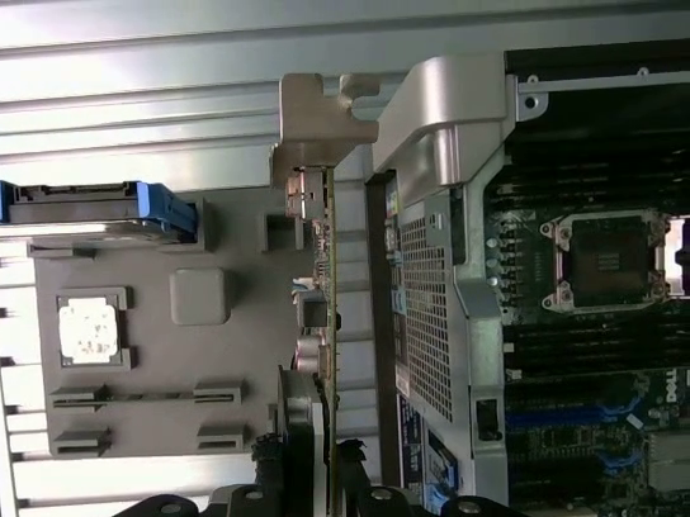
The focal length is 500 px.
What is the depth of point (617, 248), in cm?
37.3
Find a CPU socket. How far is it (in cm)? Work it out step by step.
Position in the image: (609, 254)
Opposite edges: (554, 264), (663, 260)
Size in pixels = √((663 − 554)² + (264 − 260)²) = 109 px
Real size ≈ 8.2 cm
Depth = focal length × real size ÷ size in pixels = 500 × 8.2 ÷ 109 = 37.6 cm
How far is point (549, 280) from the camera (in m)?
0.38
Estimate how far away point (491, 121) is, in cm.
22.4
